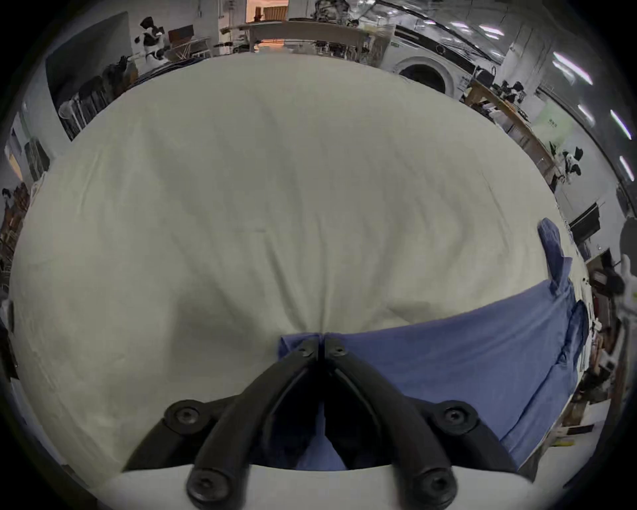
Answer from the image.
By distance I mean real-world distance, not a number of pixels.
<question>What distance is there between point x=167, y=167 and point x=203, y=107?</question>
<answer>About 122 mm</answer>
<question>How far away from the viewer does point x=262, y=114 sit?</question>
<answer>About 160 mm</answer>
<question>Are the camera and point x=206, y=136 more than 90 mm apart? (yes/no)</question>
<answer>Yes</answer>
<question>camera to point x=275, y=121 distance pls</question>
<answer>About 156 mm</answer>
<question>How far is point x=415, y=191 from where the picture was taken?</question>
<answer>About 145 mm</answer>
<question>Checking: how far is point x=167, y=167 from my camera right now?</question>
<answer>About 115 mm</answer>
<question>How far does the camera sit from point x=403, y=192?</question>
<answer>About 143 mm</answer>
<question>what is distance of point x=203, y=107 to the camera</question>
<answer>About 160 mm</answer>
